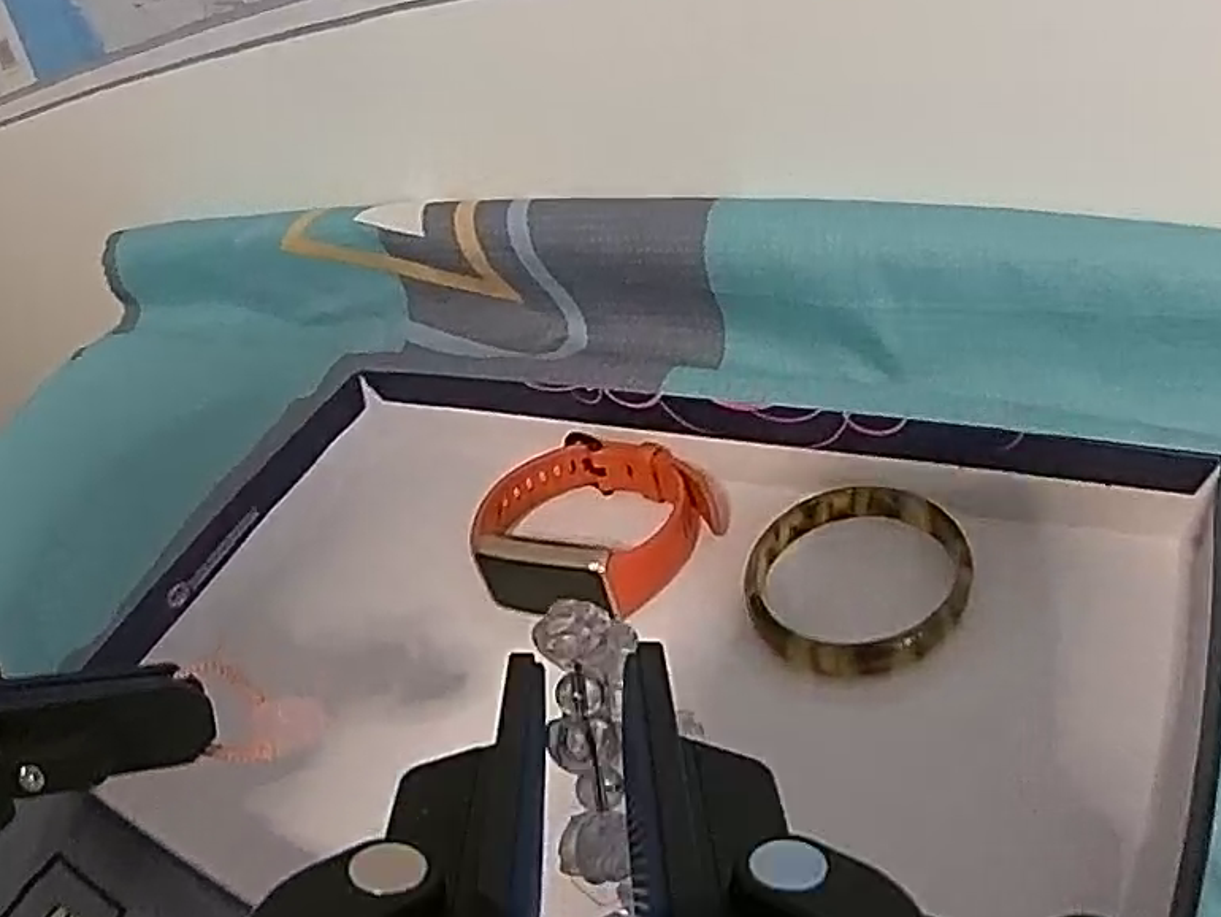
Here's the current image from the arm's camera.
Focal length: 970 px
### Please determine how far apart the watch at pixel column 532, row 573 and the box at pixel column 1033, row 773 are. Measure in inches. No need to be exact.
6 inches

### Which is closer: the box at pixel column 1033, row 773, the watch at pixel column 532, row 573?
the box

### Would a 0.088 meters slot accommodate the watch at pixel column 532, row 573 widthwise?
yep

